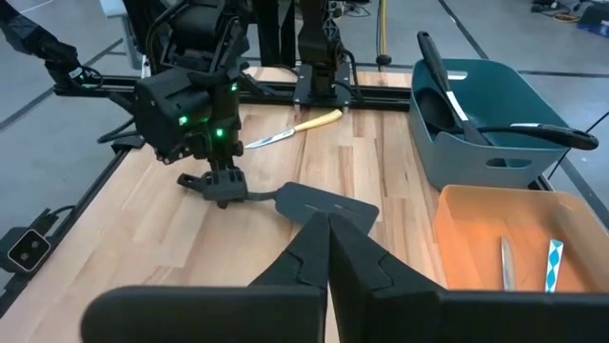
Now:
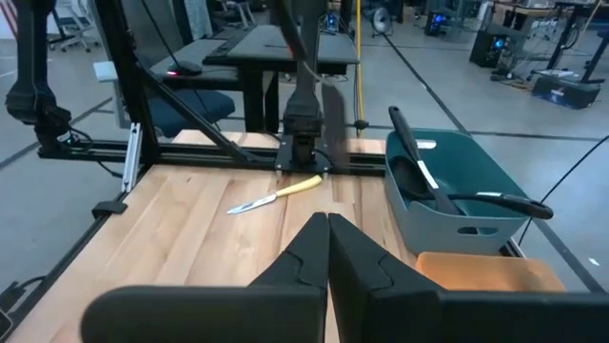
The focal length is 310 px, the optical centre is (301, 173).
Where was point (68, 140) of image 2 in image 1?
[80, 76]
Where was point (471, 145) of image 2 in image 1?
[509, 73]
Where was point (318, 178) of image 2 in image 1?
[338, 113]
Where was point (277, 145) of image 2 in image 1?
[294, 79]
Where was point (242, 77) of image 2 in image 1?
[256, 8]
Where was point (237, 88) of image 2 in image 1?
[251, 20]
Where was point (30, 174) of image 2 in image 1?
[53, 118]
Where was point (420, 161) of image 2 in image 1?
[449, 92]
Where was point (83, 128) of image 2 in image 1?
[97, 66]
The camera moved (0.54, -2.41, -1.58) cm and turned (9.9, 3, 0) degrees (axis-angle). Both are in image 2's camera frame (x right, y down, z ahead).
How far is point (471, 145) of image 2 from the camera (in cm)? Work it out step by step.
Same point in image 1: (509, 73)
Lens distortion: small
Without the rotation = (509, 73) rotated by (-9.9, -3, 0) degrees = (479, 132)
Parallax in y = 132 - 145 = -13 px
Pixels from centre = 132 - 173 = -41 px
Depth = (focal length * move down - pixels from centre * move ahead) / parallax = (310 * (-2.41) - (-41) * (-1.58)) / (-13) = (-747.1 - 64.78) / (-13) = -811.88 / (-13) = 62.5 cm
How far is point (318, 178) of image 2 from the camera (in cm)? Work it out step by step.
Same point in image 1: (338, 113)
Lens distortion: small
Without the rotation = (338, 113) rotated by (-9.9, -3, 0) degrees = (321, 167)
Parallax in y = 167 - 178 = -11 px
Pixels from centre = 167 - 173 = -6 px
Depth = (focal length * move down - pixels from centre * move ahead) / parallax = (310 * (-2.41) - (-6) * (-1.58)) / (-11) = (-747.1 - 9.48) / (-11) = -756.58 / (-11) = 68.8 cm
